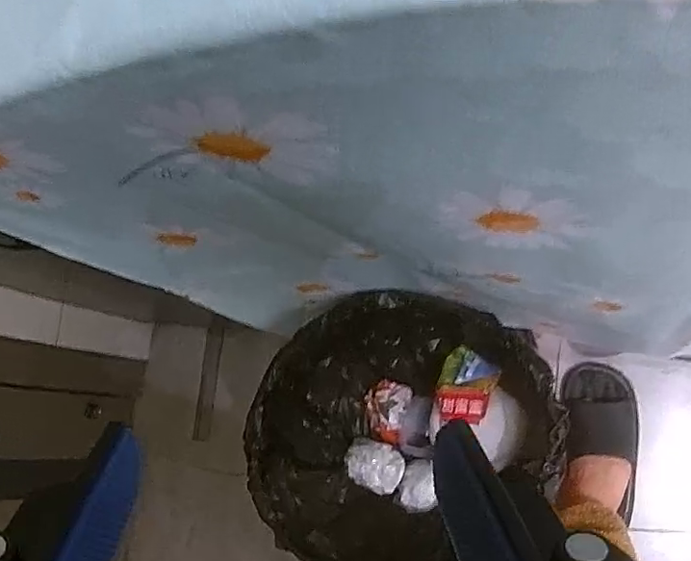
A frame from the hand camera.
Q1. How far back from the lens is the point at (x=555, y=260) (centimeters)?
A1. 23.9 cm

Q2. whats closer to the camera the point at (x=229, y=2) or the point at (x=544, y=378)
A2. The point at (x=229, y=2)

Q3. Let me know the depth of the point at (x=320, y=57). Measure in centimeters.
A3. 11.3 cm

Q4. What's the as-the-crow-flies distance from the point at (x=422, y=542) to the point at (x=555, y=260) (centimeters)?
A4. 32.2 cm

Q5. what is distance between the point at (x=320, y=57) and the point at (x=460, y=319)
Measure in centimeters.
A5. 37.1 cm

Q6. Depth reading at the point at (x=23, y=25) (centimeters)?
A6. 13.8 cm

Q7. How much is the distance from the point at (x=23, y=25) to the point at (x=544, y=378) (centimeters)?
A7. 38.4 cm

